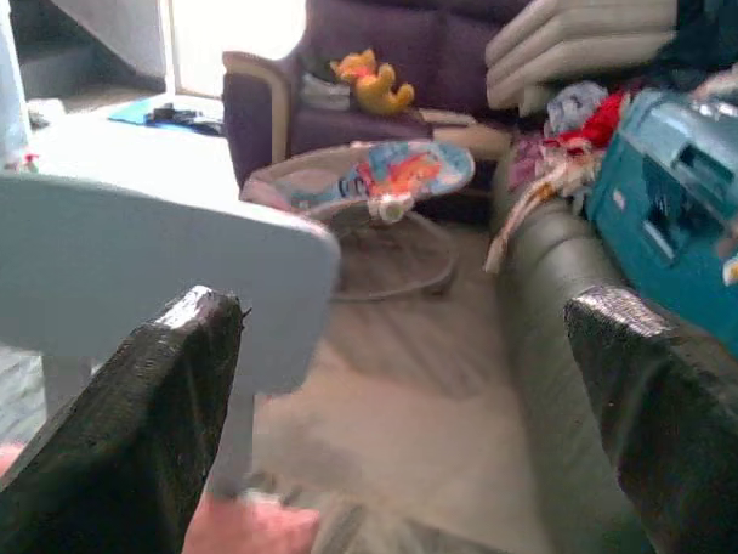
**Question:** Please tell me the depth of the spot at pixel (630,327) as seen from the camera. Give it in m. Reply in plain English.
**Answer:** In this image, the depth of the spot at pixel (630,327) is roughly 0.081 m.

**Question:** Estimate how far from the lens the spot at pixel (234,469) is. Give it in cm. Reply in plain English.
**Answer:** Along the camera's viewing axis, the spot at pixel (234,469) is 53.8 cm out.

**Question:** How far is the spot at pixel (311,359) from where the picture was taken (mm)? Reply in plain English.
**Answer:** The z-distance from the camera to the spot at pixel (311,359) is 487 mm.

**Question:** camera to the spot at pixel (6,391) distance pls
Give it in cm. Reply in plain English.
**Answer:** The spot at pixel (6,391) lies at roughly 99.8 cm from the camera.

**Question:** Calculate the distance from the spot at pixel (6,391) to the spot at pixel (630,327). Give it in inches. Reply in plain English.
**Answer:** The distance separating the spot at pixel (6,391) and the spot at pixel (630,327) is roughly 47.9 in.

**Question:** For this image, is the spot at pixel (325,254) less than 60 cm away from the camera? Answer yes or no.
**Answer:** Yes.

